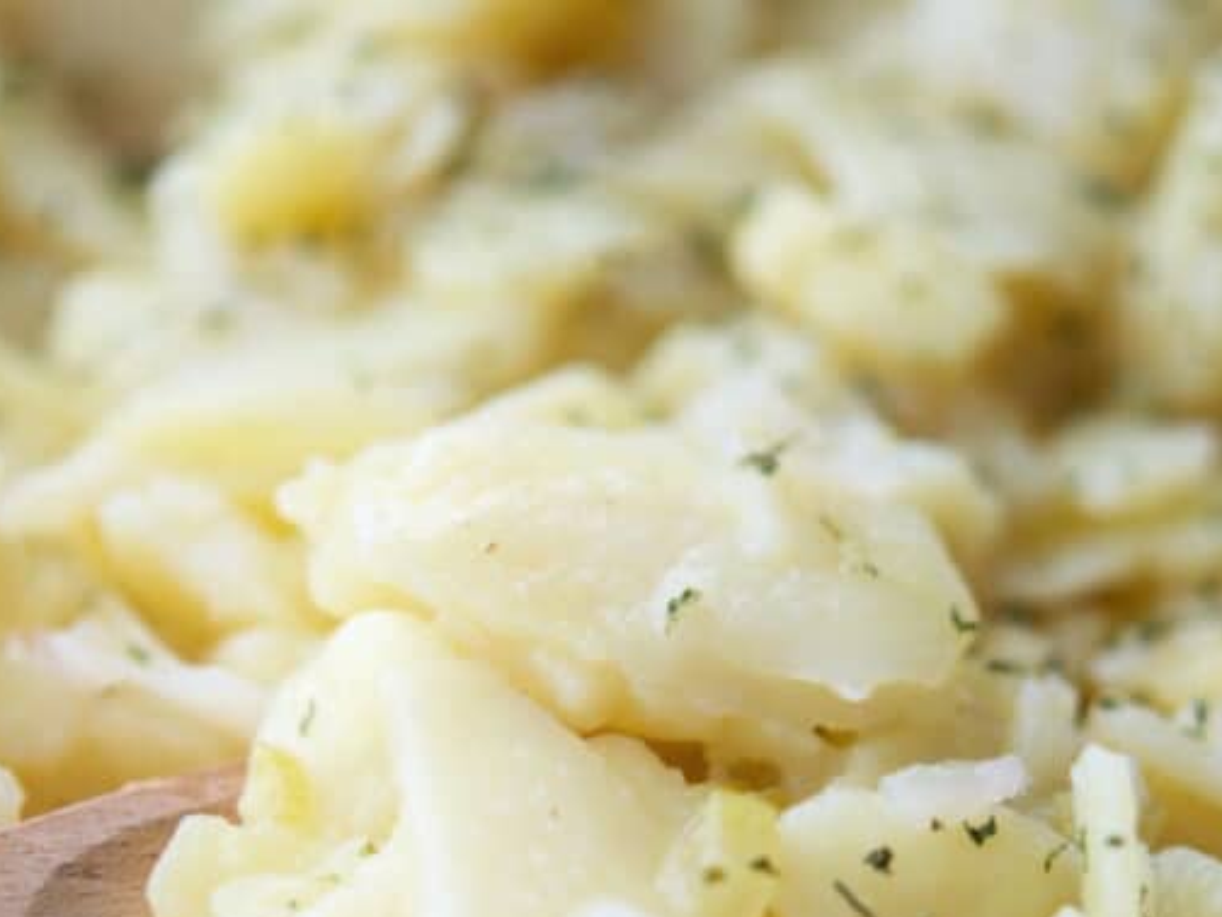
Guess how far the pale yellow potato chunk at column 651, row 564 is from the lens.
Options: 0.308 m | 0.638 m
0.308 m

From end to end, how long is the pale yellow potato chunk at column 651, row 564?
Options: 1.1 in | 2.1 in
2.1 in

